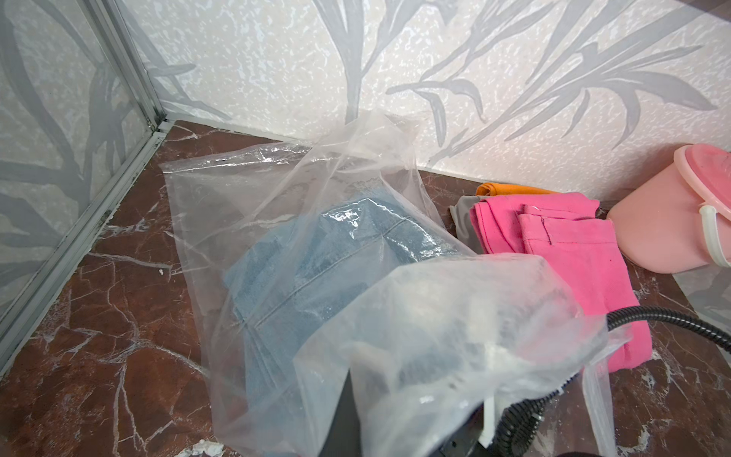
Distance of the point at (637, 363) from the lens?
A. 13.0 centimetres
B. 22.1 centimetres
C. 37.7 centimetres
C. 37.7 centimetres
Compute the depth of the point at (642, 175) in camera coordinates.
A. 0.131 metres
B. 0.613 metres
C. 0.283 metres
B. 0.613 metres
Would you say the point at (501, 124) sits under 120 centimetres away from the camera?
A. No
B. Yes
B. Yes
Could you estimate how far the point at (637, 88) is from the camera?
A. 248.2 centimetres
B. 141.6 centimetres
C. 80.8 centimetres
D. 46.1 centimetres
D. 46.1 centimetres
